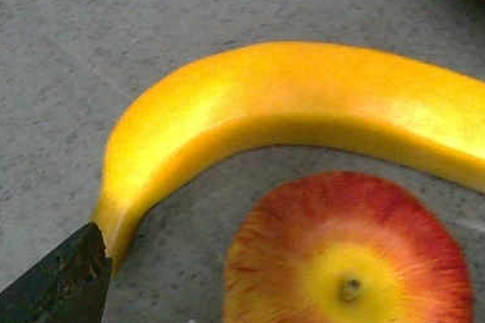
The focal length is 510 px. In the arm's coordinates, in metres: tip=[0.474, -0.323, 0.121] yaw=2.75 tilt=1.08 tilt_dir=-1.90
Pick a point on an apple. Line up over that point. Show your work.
Apple: at (347, 308)
Spot straight below the gripper: (307, 271)
Offset right in the picture: about 0.010 m
Offset up in the picture: about -0.008 m
Picture right, in the arm's axes = (cos(yaw), sin(yaw)) = (cos(2.75), sin(2.75)) = (-0.924, 0.382)
Picture up, in the arm's axes = (-sin(yaw), cos(yaw)) = (-0.382, -0.924)
Move = offset right * picture right + offset up * picture up = 0.010 * (-0.924, 0.382) + (-0.008) * (-0.382, -0.924) = (-0.006, 0.011) m
New position = tip + move = (0.474, -0.323) + (-0.006, 0.011) = (0.468, -0.312) m
Distance to move = sqrt((-0.006)^2 + 0.011^2) = 0.013 m
Lined up before moving (within 0.02 m)? 0.013 < 0.02, so yes
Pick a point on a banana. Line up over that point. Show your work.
Banana: at (387, 106)
Spot straight below the gripper: (307, 271)
Offset right in the picture: about 0.029 m
Offset up in the picture: about 0.065 m
Picture right, in the arm's axes = (cos(yaw), sin(yaw)) = (cos(2.75), sin(2.75)) = (-0.924, 0.382)
Picture up, in the arm's axes = (-sin(yaw), cos(yaw)) = (-0.382, -0.924)
Move = offset right * picture right + offset up * picture up = 0.029 * (-0.924, 0.382) + 0.065 * (-0.382, -0.924) = (-0.052, -0.049) m
New position = tip + move = (0.474, -0.323) + (-0.052, -0.049) = (0.422, -0.372) m
Distance to move = sqrt((-0.052)^2 + (-0.049)^2) = 0.071 m
Lined up before moving (within 0.02 m)? 0.071 >= 0.02, so no
